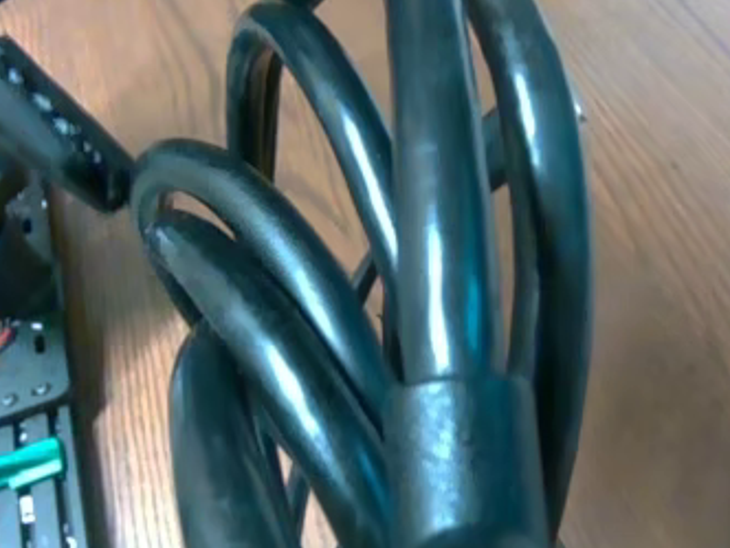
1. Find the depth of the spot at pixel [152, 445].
445 mm
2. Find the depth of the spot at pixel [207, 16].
750 mm
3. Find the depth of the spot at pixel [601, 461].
404 mm
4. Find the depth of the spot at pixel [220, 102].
657 mm
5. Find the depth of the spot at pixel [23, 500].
410 mm
